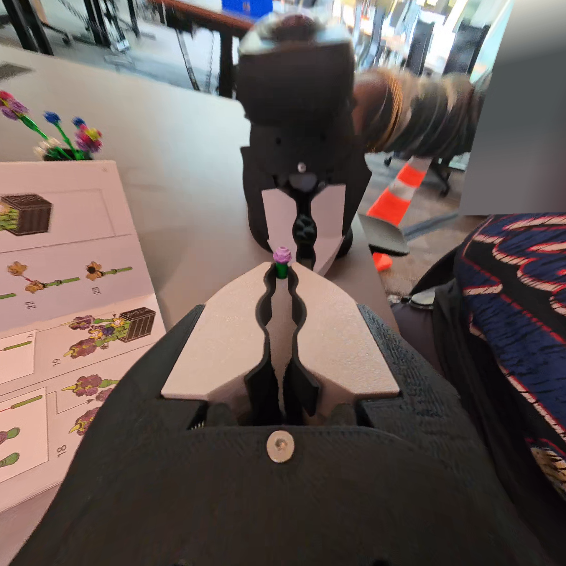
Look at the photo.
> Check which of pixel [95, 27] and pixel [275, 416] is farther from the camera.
Pixel [95, 27]
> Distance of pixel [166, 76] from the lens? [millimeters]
Roughly 2689 mm
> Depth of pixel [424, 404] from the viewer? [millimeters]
Roughly 61 mm
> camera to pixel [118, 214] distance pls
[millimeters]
Roughly 174 mm
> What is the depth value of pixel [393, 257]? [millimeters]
Roughly 1487 mm
